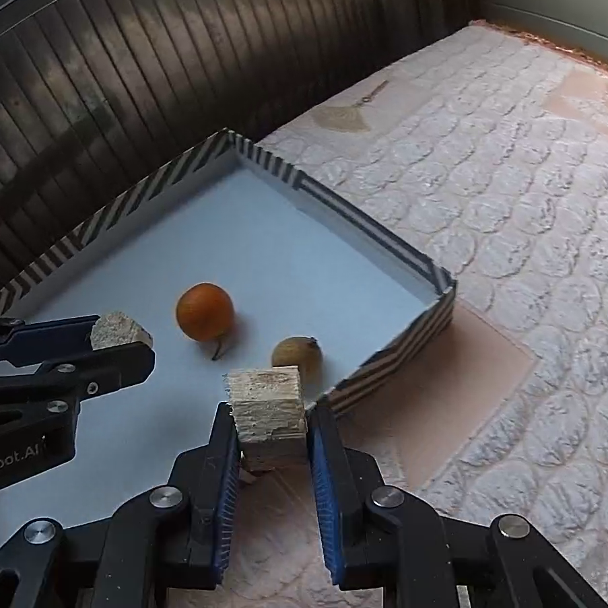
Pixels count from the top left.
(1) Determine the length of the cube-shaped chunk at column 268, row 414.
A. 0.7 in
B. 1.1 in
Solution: B. 1.1 in
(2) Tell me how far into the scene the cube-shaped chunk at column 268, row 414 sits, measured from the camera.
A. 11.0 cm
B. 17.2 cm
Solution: A. 11.0 cm
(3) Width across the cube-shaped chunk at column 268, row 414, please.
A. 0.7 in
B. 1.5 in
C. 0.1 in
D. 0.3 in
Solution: A. 0.7 in
